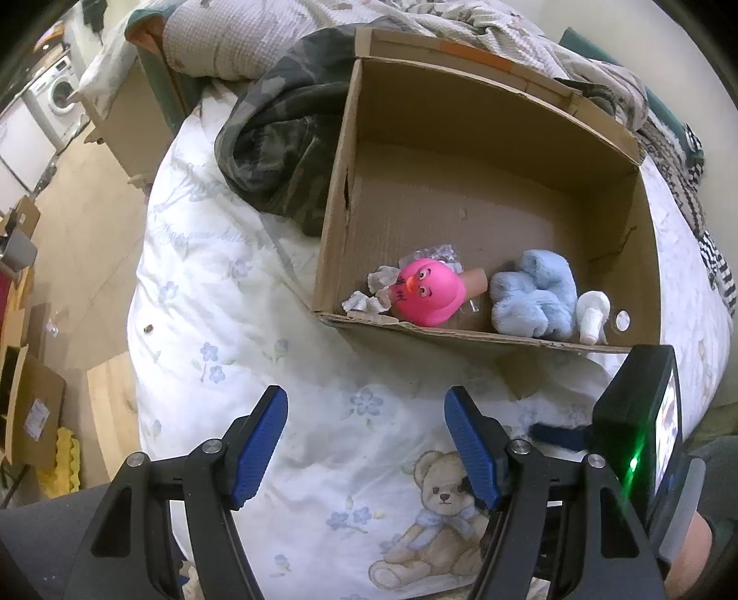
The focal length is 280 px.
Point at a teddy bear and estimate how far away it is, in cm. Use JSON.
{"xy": [444, 536], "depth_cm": 16.6}
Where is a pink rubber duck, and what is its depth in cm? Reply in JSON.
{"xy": [429, 292], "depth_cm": 15.9}
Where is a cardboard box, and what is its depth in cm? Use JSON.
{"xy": [444, 155], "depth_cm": 24.4}
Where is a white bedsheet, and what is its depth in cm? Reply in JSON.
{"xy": [226, 273], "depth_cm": 21.9}
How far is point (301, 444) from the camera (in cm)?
18.7
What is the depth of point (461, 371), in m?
0.214
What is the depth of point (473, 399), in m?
0.210
